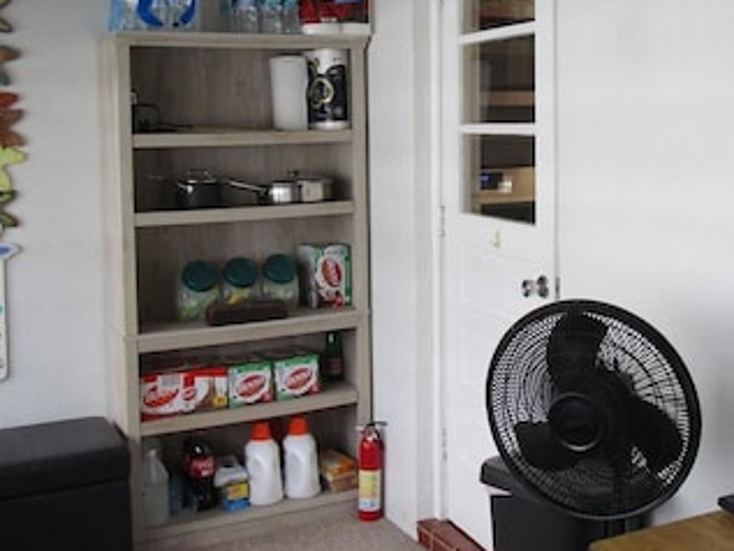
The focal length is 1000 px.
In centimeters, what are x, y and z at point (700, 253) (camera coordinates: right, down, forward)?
(72, -5, 211)

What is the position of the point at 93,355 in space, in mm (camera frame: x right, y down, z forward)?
(-960, 273, 3720)

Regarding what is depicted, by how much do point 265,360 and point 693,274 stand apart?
196 cm

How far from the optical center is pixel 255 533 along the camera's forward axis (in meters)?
3.70

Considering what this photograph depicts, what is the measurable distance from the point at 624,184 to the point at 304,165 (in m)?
1.82

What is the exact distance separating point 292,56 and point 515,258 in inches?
49.2

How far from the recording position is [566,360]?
6.38 ft

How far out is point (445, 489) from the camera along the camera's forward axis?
3482mm

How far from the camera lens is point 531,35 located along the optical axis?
274 centimetres

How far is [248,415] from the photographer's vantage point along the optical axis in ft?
12.0

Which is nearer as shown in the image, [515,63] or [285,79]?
[515,63]

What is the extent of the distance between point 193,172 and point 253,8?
2.14 ft

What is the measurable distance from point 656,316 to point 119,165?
191cm

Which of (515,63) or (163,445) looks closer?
(515,63)

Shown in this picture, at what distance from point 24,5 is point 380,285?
1.57m

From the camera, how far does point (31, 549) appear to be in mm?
3242

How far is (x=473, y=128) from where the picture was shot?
122 inches

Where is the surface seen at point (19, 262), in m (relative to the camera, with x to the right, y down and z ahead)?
(-1.18, -0.05, 3.58)

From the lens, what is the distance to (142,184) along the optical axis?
12.1 ft

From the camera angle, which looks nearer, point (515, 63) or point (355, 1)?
point (515, 63)

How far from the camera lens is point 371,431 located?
374 cm
